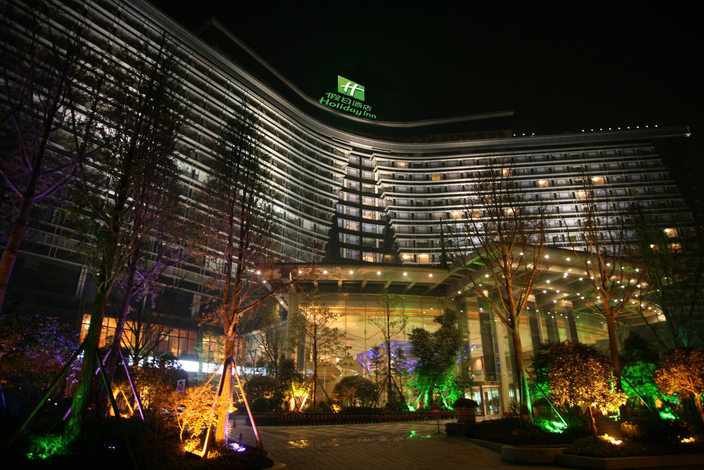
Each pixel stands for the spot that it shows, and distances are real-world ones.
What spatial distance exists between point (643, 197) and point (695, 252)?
65.3m

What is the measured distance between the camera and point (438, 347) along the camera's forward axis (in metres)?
30.0

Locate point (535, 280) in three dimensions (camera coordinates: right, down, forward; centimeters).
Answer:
(835, 209, 1827)

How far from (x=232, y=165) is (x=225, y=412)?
8.88 m

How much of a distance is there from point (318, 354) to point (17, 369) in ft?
80.6

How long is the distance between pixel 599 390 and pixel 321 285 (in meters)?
26.7

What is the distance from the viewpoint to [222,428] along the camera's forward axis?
38.4 feet

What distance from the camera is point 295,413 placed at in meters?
26.2

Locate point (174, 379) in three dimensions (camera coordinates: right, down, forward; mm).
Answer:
(-13445, 10914, 30328)

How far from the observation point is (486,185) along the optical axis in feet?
62.8

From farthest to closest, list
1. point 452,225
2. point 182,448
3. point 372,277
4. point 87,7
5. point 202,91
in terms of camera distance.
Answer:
1. point 452,225
2. point 202,91
3. point 87,7
4. point 372,277
5. point 182,448

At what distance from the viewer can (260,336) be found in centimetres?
4225

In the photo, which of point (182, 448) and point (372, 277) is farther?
point (372, 277)

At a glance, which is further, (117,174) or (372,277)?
(372,277)

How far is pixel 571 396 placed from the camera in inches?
571

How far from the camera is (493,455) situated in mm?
13586

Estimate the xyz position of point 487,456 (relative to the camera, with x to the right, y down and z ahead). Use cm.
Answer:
(451, 737, 1335)

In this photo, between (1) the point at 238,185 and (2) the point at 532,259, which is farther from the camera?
(2) the point at 532,259

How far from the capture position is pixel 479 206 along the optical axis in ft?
70.4

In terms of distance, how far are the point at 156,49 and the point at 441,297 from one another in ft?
104

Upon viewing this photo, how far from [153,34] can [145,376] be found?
49.6 m

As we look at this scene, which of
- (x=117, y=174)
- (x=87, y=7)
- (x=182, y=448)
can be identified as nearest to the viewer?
(x=182, y=448)

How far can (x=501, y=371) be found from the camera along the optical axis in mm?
36344
